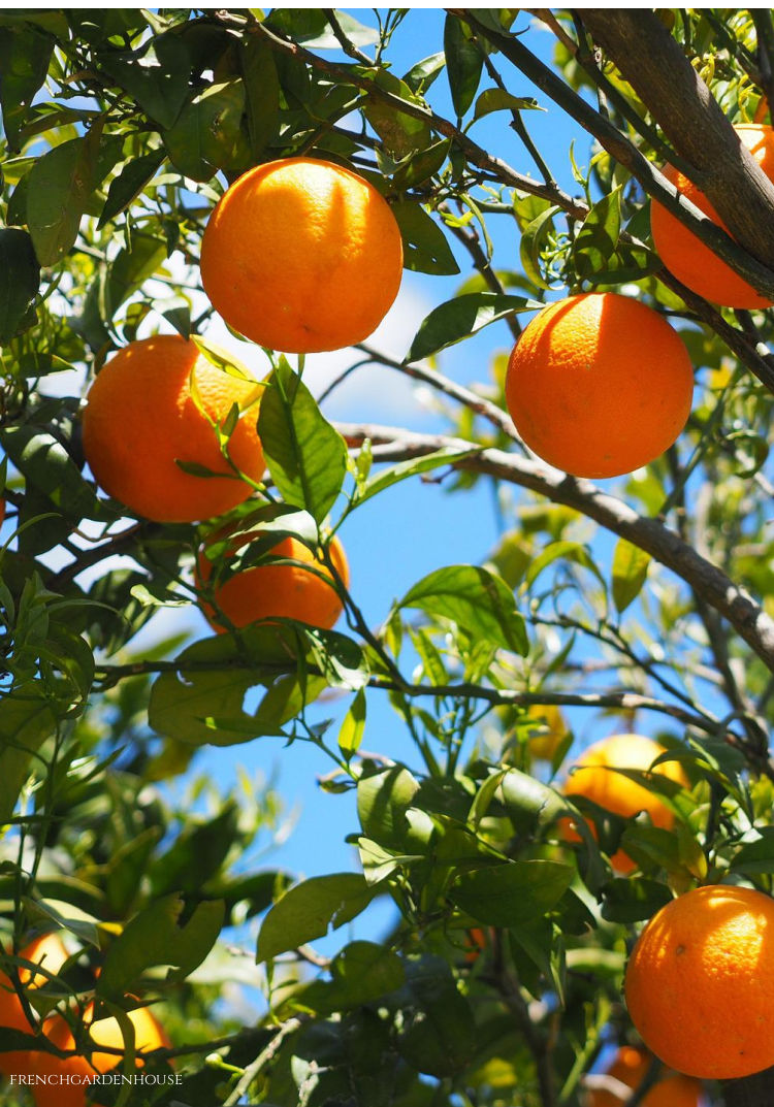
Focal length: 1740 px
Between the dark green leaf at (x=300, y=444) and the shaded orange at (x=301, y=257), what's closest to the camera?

the shaded orange

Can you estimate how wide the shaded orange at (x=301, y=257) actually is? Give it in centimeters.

7.0 cm

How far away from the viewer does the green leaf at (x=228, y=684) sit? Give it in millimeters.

757 mm

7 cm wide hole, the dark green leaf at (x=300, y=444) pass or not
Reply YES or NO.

YES

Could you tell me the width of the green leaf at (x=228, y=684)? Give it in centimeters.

4.7 cm

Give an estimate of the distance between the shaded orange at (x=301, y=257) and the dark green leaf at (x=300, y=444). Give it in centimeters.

11.1 cm

